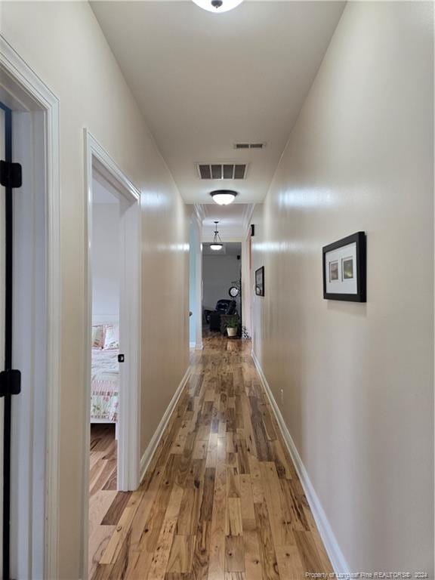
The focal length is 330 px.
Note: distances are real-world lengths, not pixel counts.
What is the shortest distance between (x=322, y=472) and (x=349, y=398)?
27.0 inches

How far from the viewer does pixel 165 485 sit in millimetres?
2340

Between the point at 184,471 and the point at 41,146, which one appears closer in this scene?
the point at 41,146

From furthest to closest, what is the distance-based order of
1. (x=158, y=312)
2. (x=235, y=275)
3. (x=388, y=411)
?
(x=235, y=275)
(x=158, y=312)
(x=388, y=411)

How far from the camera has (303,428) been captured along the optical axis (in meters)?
2.31

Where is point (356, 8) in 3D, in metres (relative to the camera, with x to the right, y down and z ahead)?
(0.58, -1.17, 1.37)

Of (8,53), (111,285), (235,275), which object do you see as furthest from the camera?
(235,275)

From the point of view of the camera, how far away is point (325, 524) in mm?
1760

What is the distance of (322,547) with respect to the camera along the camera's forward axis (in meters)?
1.75

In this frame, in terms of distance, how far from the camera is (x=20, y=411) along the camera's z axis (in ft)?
3.65

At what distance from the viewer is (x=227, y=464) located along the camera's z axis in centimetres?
263

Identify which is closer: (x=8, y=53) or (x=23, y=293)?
(x=8, y=53)

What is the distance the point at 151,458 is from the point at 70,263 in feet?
6.61

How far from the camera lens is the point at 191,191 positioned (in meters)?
4.36

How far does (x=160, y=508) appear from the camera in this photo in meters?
2.08

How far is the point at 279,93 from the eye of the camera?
217cm

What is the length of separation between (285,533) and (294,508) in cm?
23

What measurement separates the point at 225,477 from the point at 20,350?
193 centimetres

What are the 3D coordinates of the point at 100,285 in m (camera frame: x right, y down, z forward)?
(-1.74, -0.06, 4.88)

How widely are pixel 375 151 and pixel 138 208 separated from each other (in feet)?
5.22

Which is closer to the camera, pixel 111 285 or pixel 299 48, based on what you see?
pixel 299 48

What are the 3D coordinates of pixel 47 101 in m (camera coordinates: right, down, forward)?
(-0.58, -0.65, 1.13)

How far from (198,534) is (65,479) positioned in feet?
3.28
